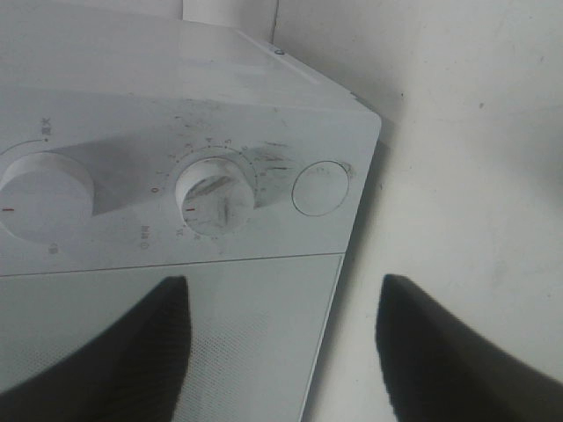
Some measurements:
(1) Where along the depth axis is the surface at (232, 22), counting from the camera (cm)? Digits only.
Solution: 58.0
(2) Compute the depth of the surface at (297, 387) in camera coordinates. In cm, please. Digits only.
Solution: 32.8
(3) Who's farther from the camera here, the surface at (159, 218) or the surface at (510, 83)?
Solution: surface at (159, 218)
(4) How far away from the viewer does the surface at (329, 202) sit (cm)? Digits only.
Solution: 25.8
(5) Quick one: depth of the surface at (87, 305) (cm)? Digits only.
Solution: 23.5
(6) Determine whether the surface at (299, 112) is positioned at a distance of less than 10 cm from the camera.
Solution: no
